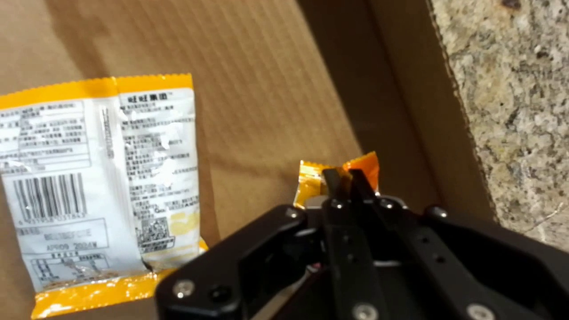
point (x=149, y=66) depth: 6.4 in
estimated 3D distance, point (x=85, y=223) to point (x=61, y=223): 0.4 in
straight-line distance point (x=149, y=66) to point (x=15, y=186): 3.1 in
